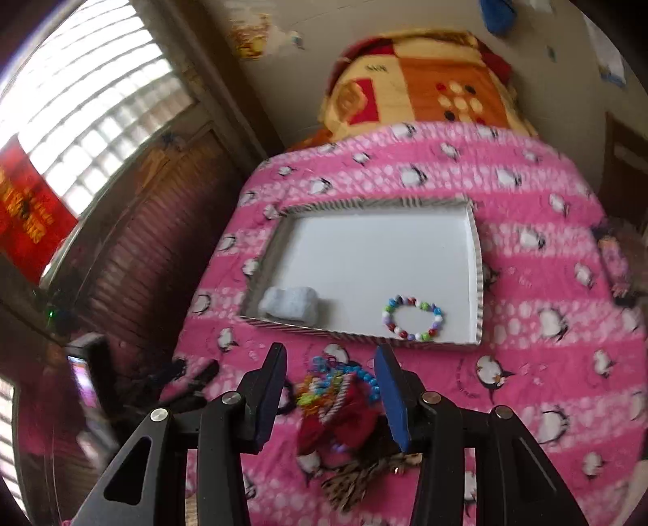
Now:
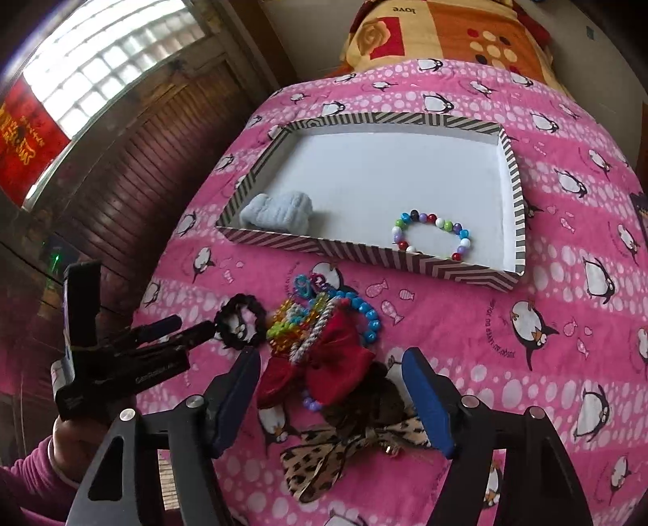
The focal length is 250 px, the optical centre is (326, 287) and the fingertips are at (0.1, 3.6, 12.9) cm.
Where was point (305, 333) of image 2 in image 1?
[329, 401]
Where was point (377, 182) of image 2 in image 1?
[367, 269]
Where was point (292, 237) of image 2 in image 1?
[307, 329]
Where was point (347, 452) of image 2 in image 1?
[368, 477]
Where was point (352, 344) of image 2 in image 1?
[363, 405]
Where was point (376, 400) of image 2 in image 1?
[383, 441]
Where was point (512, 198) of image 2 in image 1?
[476, 273]
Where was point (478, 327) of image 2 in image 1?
[450, 380]
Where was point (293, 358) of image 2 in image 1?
[322, 420]
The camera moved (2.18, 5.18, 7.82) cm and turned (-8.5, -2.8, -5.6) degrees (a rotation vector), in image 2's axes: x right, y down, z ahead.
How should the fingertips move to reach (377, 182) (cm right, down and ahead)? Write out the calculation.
Same point in image 1: (367, 269)
Lens distortion: too large to triangulate
Depth ≈ 27.0 cm
Right of the camera ≈ 5.9 cm
Down from the camera ≈ -12.3 cm
Offset = (right, down, depth) − fingertips = (5.9, -12.3, 27.0) − (0.1, 3.6, 12.9) = (5.8, -15.9, 14.1) cm
Would the fingertips close on that exact spot? no
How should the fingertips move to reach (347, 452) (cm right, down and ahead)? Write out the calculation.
Same point in image 1: (368, 477)
Lens distortion: too large to triangulate
Depth ≈ 14.9 cm
Right of the camera ≈ 1.5 cm
Down from the camera ≈ 11.7 cm
Offset = (right, down, depth) − fingertips = (1.5, 11.7, 14.9) − (0.1, 3.6, 12.9) = (1.4, 8.1, 2.0) cm
Would the fingertips close on that exact spot? no
